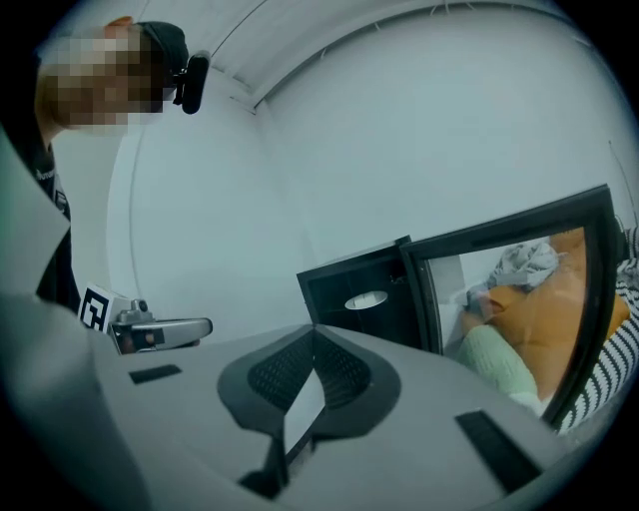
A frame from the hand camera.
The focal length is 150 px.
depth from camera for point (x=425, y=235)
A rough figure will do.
I'd estimate 69 centimeters.
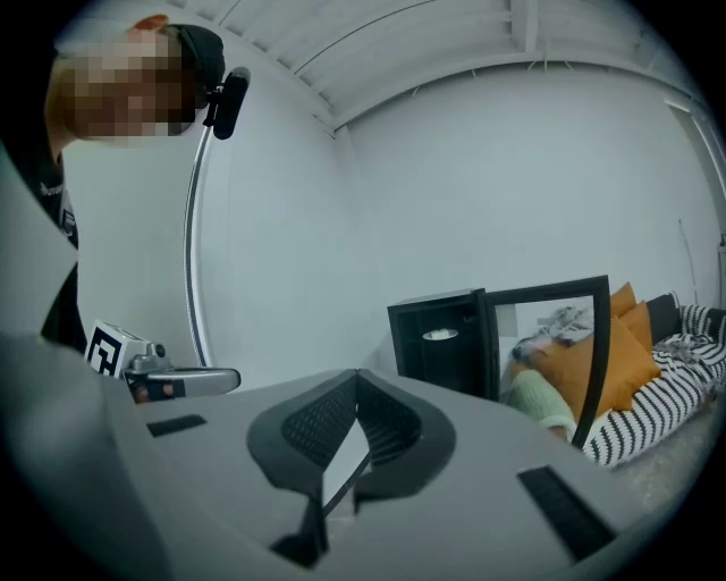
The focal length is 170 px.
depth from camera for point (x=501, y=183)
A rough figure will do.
I'd estimate 80 centimeters.
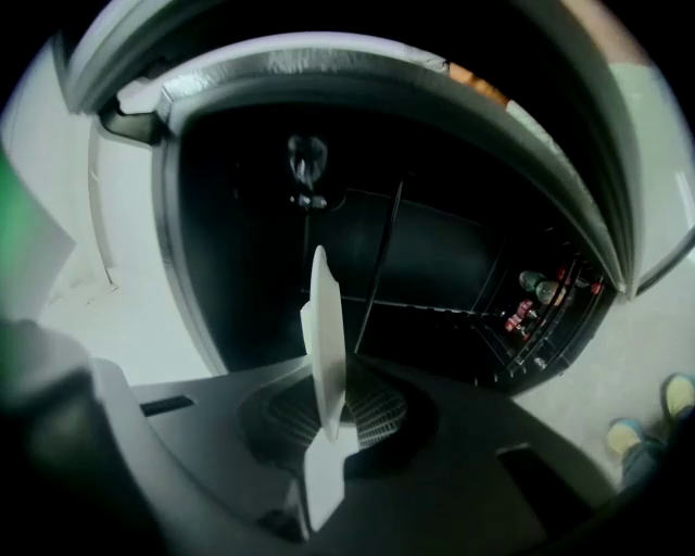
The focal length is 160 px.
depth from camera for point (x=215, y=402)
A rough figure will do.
I'd estimate 4 centimeters.
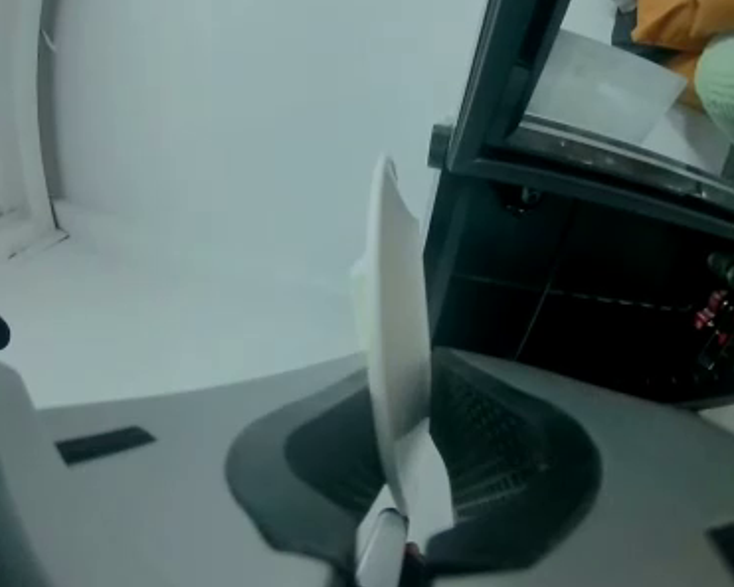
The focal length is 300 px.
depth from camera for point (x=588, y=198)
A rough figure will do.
I'd estimate 17 centimeters.
